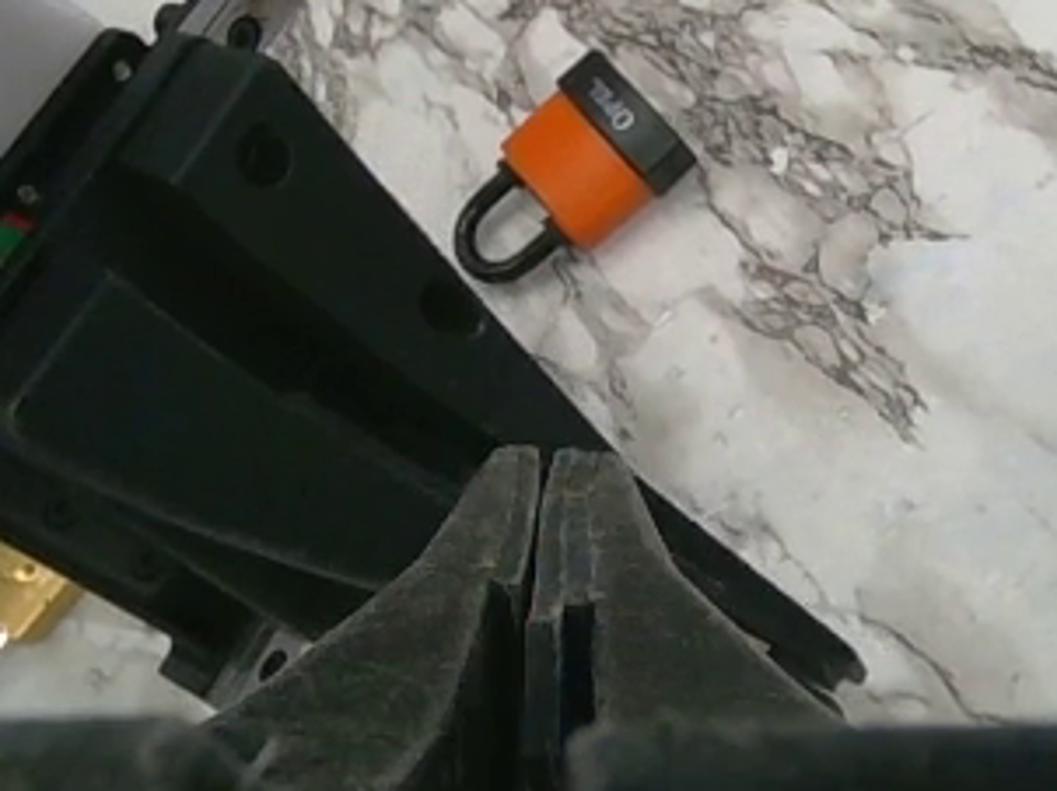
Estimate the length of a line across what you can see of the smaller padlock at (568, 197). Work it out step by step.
Real size ≈ 4.3 cm
Opposite edges: (508, 137), (607, 236)
Size in the image = √((607 - 508)² + (236 - 137)²) = 140 px
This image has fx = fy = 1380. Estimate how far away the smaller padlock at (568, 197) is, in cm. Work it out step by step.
Depth = focal length × real size / size in the image = 1380 × 4.3 / 140 = 42.4 cm
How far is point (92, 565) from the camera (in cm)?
18.1
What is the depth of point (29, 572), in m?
0.41
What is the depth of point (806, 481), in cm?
35.8
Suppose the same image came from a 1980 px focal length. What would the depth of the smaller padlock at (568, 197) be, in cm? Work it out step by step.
Depth = focal length × real size / size in the image = 1980 × 4.3 / 140 = 60.8 cm
